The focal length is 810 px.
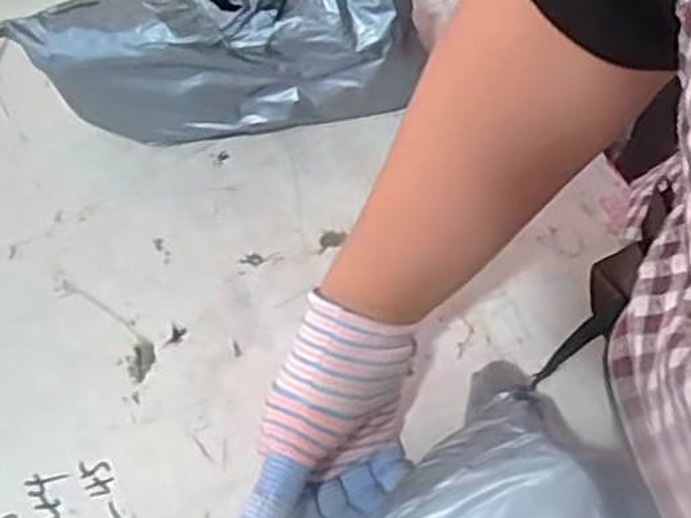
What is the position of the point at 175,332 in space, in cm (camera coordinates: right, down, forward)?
(-11.2, 4.8, 56.0)

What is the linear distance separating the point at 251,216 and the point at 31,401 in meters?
0.186

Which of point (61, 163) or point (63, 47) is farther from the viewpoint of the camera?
point (61, 163)

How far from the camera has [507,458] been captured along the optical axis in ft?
1.341

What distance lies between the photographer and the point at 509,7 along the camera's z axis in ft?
1.078

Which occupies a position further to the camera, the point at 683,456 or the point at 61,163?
the point at 61,163

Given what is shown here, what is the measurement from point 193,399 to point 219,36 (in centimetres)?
24.3

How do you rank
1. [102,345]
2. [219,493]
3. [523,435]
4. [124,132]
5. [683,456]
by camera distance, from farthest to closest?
[124,132] > [102,345] > [219,493] > [523,435] > [683,456]

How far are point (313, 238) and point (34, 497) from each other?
236mm

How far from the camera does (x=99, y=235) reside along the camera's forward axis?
605mm

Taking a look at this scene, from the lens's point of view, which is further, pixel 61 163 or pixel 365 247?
pixel 61 163

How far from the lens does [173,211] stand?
23.86 inches

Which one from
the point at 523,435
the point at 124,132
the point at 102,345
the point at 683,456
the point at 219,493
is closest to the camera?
the point at 683,456

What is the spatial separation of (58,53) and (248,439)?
29.5cm

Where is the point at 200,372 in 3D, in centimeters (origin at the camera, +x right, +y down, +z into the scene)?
(-9.2, 7.3, 54.3)

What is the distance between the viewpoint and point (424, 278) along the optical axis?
0.409 m

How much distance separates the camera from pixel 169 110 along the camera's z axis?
0.603 metres

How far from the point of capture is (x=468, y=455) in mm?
419

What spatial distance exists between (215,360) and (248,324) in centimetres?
3.2

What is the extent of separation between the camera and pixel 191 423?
52.7cm

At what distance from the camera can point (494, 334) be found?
0.523 m

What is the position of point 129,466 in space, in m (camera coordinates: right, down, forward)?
(-0.130, 0.127, 0.520)
